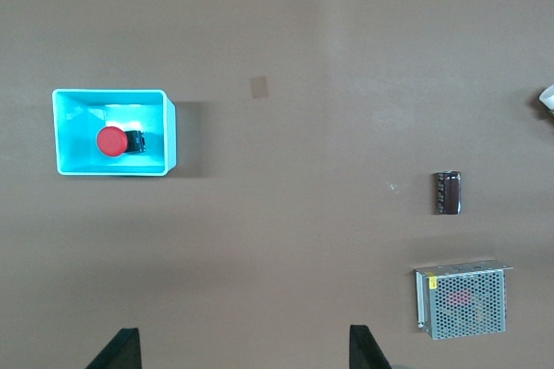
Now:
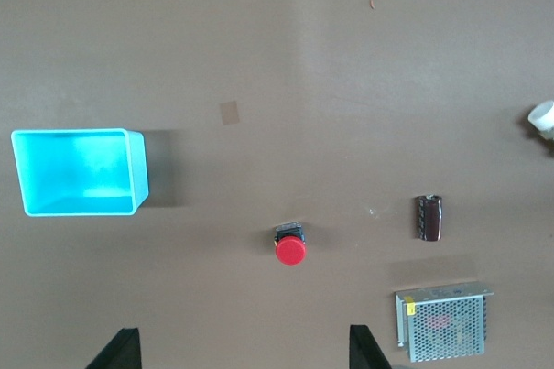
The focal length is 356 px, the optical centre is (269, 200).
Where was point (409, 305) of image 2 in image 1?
[431, 278]
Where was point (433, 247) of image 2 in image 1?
[452, 224]
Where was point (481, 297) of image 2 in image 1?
[501, 271]
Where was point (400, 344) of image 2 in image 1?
[420, 325]
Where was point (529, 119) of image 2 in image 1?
[540, 99]
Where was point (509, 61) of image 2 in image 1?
[520, 46]
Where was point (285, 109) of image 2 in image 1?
[311, 85]
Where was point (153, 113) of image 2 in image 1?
[186, 85]
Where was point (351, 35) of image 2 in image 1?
[374, 18]
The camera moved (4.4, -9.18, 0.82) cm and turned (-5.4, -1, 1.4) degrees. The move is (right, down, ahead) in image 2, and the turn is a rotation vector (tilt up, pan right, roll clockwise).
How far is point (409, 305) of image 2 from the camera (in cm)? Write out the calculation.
In image 1: (431, 278)
Lens distortion: small
With the camera's turn undone = (431, 278) rotated by (5.4, 1, -1.4) degrees = (437, 240)
Disparity in y = 240 − 305 = -65 px
Pixels from centre = 240 − 200 = 40 px
Depth = (focal length × move down − pixels from centre × move ahead) / disparity = (356 × (-9.18) − 40 × 0.82) / (-65) = (-3268.08 − 32.8) / (-65) = -3300.88 / (-65) = 50.8 cm
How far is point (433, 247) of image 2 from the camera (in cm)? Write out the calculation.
In image 1: (452, 224)
Lens distortion: small
With the camera's turn undone = (452, 224) rotated by (5.4, 1, -1.4) degrees = (460, 186)
Disparity in y = 186 − 247 = -61 px
Pixels from centre = 186 − 200 = -14 px
Depth = (focal length × move down − pixels from centre × move ahead) / disparity = (356 × (-9.18) − (-14) × 0.82) / (-61) = (-3268.08 − (-11.48)) / (-61) = -3256.6 / (-61) = 53.4 cm
